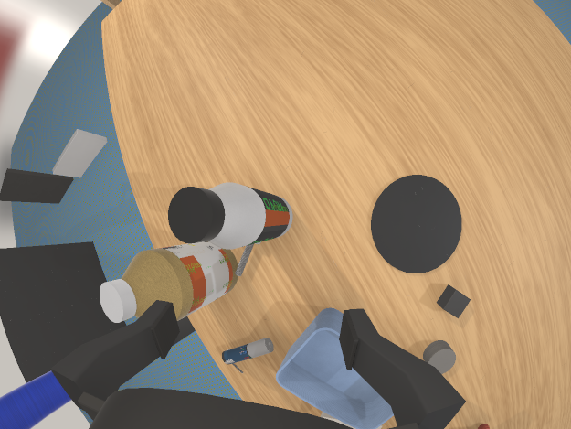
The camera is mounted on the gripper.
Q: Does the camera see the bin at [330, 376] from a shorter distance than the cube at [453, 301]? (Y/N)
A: N
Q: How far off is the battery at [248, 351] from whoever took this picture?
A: 25 cm
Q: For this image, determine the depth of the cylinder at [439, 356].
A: 19 cm
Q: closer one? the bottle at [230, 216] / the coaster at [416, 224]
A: The bottle
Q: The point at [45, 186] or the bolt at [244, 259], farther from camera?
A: The point at [45, 186]
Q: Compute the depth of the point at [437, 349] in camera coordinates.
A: 20 cm
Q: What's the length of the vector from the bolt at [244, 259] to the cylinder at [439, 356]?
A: 24 cm
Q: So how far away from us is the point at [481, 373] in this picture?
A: 19 cm
